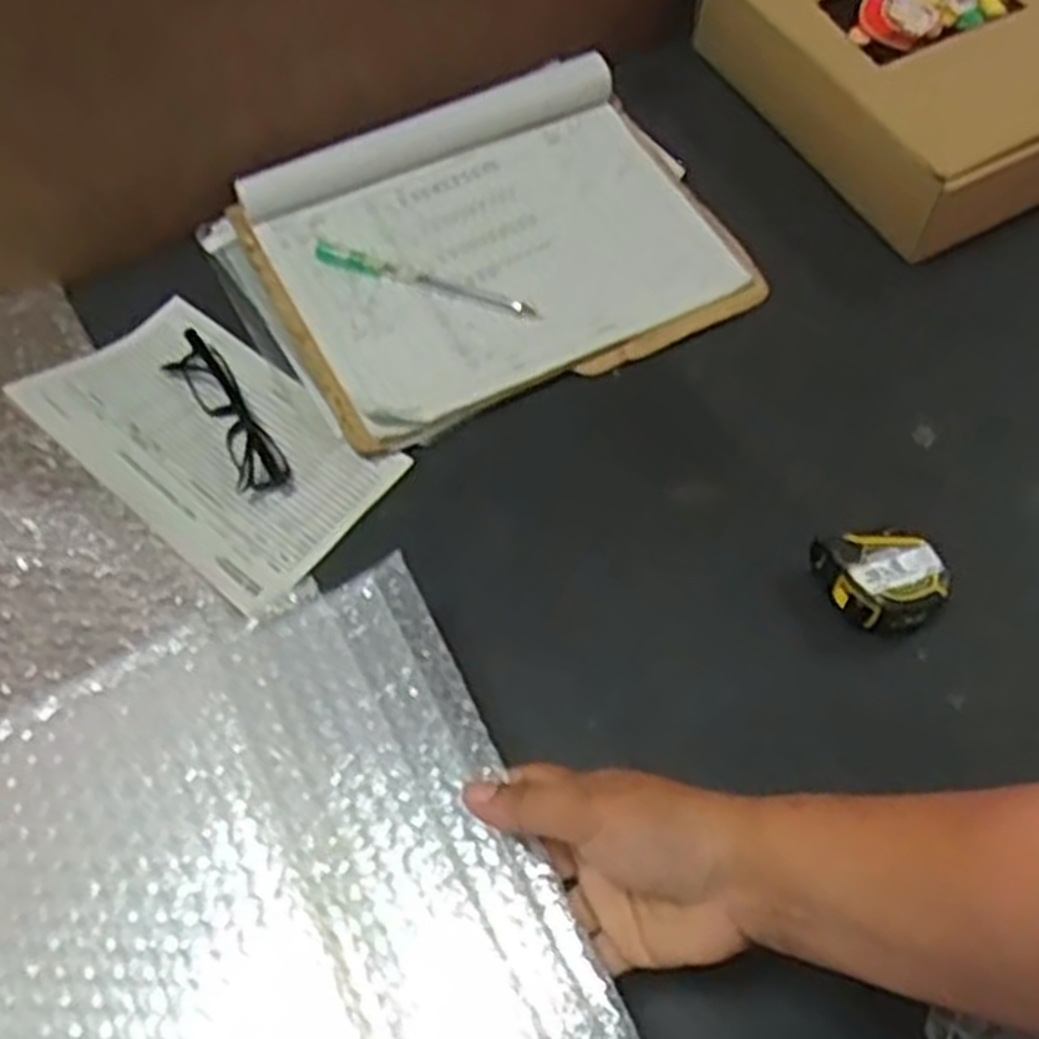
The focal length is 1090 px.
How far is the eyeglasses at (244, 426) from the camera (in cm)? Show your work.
Opposite edges: (184, 331), (283, 487)
True size across the line of sight ≈ 11.4 cm
Size in pixels = √((283 - 184)² + (487 - 331)²) = 185 px
Distance = focal length · true size / size in pixels = 1090 · 11.4 / 185 = 67.2 cm
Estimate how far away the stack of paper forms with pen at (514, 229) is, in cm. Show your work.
Opposite edges: (266, 328), (678, 164)
True size across the line of sight ≈ 29.8 cm
Size in pixels = √((678 - 266)² + (328 - 164)²) = 443 px
Distance = focal length · true size / size in pixels = 1090 · 29.8 / 443 = 73.3 cm
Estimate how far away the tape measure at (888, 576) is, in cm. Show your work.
Opposite edges: (813, 573), (949, 573)
True size across the line of sight ≈ 7.5 cm
Size in pixels = 949 - 813 = 136 px
Distance = focal length · true size / size in pixels = 1090 · 7.5 / 136 = 60.1 cm
